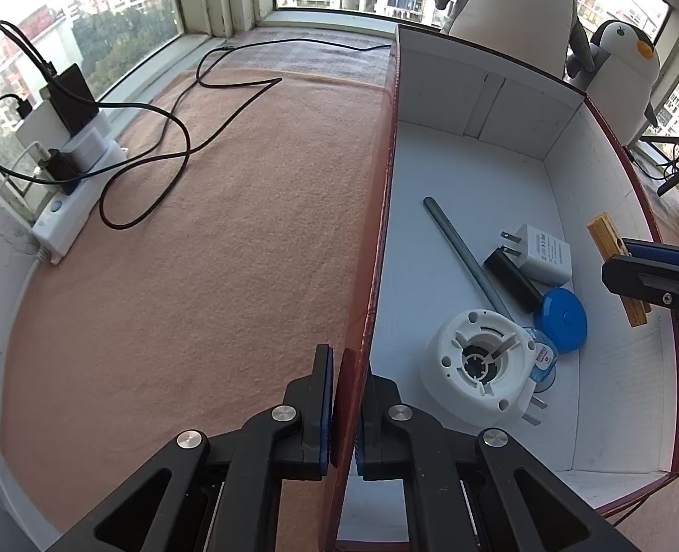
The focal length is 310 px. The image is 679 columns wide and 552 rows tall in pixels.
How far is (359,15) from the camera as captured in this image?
0.36 metres

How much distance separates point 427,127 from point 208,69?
0.29 metres

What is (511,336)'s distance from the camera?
137 millimetres

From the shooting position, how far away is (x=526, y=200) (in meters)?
0.24

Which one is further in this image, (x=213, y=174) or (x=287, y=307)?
(x=213, y=174)

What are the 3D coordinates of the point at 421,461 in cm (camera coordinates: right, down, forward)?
(1.9, 4.3, 6.1)

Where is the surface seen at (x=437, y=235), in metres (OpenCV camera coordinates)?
(0.072, -0.029, 0.216)

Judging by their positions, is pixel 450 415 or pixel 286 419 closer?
pixel 286 419

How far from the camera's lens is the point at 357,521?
136mm

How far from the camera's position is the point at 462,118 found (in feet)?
0.82

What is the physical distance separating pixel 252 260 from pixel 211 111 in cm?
19.4

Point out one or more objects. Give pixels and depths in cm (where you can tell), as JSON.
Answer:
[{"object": "grey rod", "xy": [458, 247], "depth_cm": 20.9}, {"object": "black bar", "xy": [512, 280], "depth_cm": 19.0}, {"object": "blue round disc", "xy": [565, 317], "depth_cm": 17.9}, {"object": "small clear bottle", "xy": [545, 357]}, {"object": "wooden clothespin", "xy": [607, 232]}, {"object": "white plug adapter", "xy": [545, 250], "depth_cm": 19.0}]

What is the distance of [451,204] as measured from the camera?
229mm

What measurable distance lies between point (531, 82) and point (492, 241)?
0.15 m

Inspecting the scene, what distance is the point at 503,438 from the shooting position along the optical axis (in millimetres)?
63

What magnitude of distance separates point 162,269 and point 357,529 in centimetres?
21.5

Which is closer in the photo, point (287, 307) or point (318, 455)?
point (318, 455)

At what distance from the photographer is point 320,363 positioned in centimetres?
10.2
